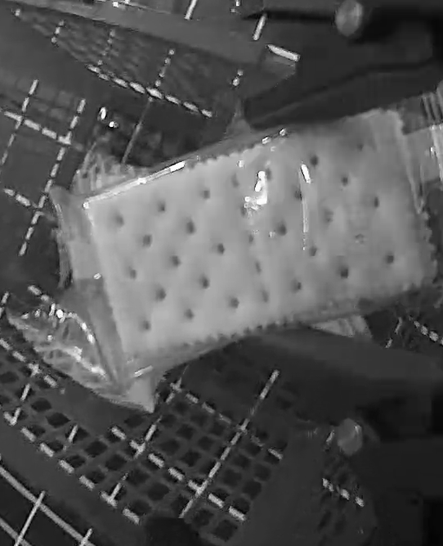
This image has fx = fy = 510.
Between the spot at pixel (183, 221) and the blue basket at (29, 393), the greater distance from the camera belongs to the blue basket at (29, 393).
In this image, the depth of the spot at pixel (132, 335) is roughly 12 centimeters.
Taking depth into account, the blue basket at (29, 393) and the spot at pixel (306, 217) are 17 centimeters apart.
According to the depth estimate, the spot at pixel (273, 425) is 27 centimeters from the camera.
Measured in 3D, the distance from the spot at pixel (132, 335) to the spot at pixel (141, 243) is 2 centimeters.
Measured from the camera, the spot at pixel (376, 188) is 11 centimeters away.
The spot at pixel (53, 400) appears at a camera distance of 22 centimeters.
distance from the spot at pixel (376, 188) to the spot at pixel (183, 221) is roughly 5 centimeters
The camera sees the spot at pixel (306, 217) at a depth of 11 centimeters.
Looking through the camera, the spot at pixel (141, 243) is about 12 centimeters away.
